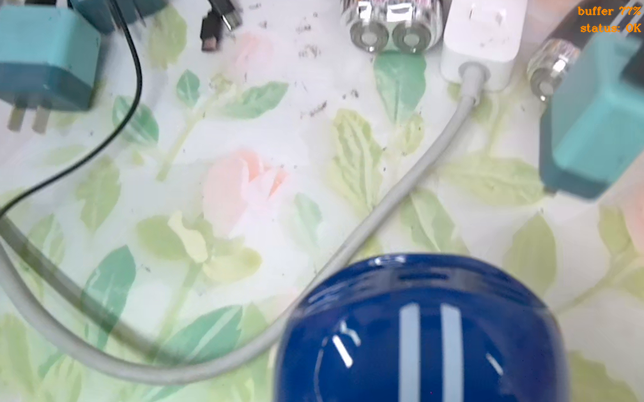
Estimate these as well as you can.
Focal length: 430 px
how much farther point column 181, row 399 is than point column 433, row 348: 6in
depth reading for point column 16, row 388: 9in
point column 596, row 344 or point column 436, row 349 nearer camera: point column 436, row 349
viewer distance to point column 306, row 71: 10in
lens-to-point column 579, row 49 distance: 7in
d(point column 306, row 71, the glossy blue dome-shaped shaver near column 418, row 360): 8in
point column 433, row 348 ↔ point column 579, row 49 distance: 7in
